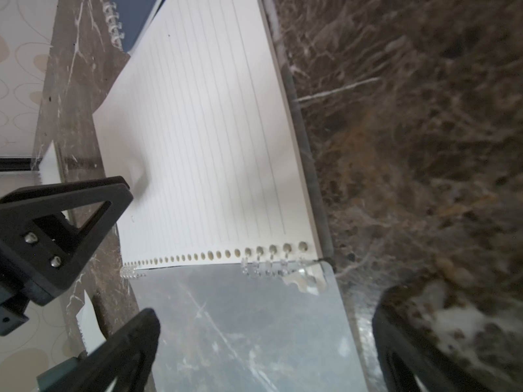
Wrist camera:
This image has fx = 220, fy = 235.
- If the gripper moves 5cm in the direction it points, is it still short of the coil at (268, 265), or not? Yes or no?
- No.
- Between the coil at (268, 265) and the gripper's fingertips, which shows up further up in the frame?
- The coil at (268, 265).
